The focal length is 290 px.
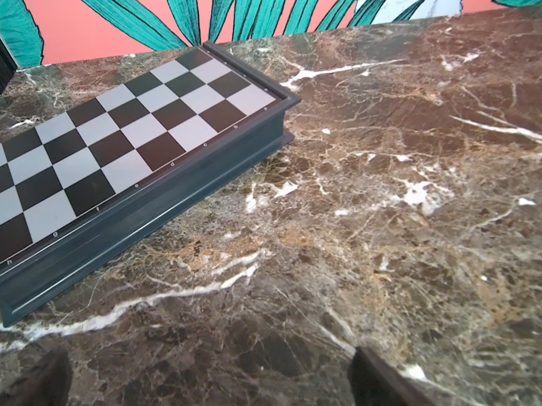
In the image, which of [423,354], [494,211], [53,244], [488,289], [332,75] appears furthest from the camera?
[332,75]

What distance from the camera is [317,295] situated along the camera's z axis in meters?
0.19

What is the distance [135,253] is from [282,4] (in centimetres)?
35.2

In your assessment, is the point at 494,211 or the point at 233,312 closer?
the point at 233,312

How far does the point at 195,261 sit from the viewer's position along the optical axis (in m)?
0.19

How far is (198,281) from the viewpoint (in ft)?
0.61

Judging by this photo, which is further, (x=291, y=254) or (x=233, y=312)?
(x=291, y=254)

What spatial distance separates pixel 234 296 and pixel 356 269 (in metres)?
0.08

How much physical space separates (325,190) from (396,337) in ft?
0.33

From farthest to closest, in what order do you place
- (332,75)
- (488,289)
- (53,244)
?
(332,75) → (488,289) → (53,244)

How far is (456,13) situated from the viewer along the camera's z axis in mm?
449

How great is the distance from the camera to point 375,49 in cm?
35.8

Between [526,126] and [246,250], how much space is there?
9.88 inches

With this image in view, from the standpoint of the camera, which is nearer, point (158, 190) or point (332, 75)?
point (158, 190)

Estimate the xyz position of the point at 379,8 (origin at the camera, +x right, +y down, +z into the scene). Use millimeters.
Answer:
(136, -240, 418)

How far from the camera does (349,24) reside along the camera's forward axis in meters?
0.42

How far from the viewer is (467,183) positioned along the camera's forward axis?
9.70 inches

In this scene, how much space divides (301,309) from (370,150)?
14.4 cm

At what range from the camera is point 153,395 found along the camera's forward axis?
0.480 ft

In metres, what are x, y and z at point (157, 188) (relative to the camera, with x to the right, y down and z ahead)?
(-0.076, -0.009, 0.181)

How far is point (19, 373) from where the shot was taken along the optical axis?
0.14m

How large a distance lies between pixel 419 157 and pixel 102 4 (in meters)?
0.39

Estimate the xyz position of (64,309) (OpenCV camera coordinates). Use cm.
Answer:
(-13.5, 6.6, 16.5)
